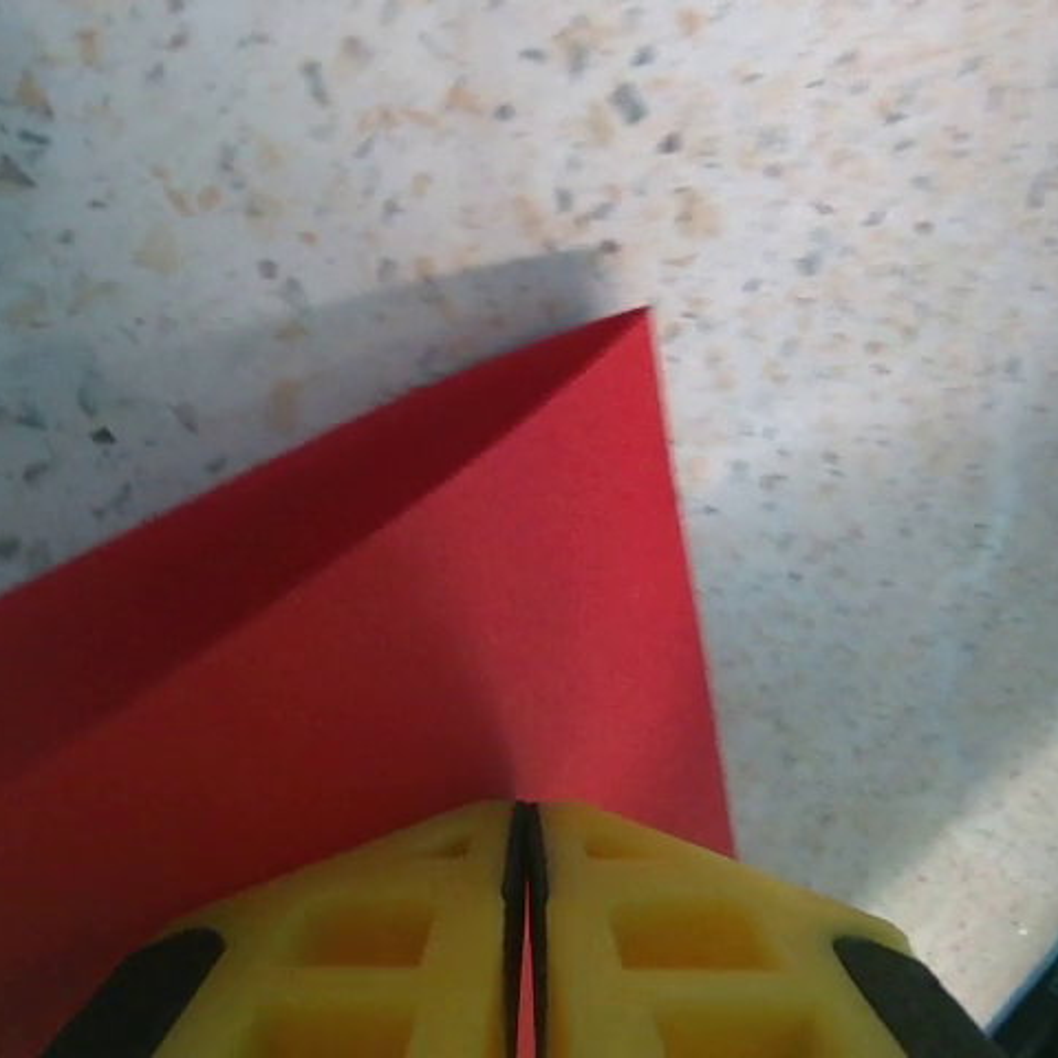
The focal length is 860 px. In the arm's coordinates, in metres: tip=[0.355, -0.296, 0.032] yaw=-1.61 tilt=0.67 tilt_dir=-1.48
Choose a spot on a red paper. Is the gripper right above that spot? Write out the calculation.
Red paper: pixel (430, 616)
Spot straight below the gripper: (435, 758)
Gap right in the picture ≈ -0.006 m
Gap up in the picture ≈ 0.027 m
Picture right, in the arm's axes = (cos(yaw), sin(yaw)) = (cos(-1.61), sin(-1.61)) = (-0.039, -0.999)
Picture up, in the arm's axes = (-sin(yaw), cos(yaw)) = (0.999, -0.039)
Move = gap right × picture right + gap up × picture up = -0.006 × (-0.039, -0.999) + 0.027 × (0.999, -0.039) = (0.027, 0.005) m
New position = tip + move = (0.355, -0.296) + (0.027, 0.005) = (0.382, -0.291) m
Length of the move = √(0.027² + 0.005²) = 0.027 m
Lined up (within 0.02 m)? 0.027 ≥ 0.02, so no
